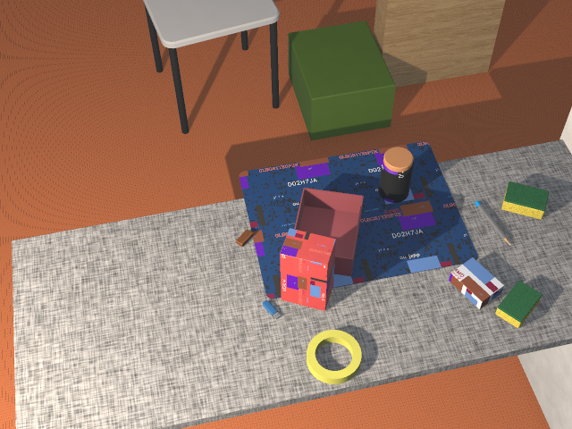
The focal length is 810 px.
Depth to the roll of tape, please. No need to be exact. 5 feet
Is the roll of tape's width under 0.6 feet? yes
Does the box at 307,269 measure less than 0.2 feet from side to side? no
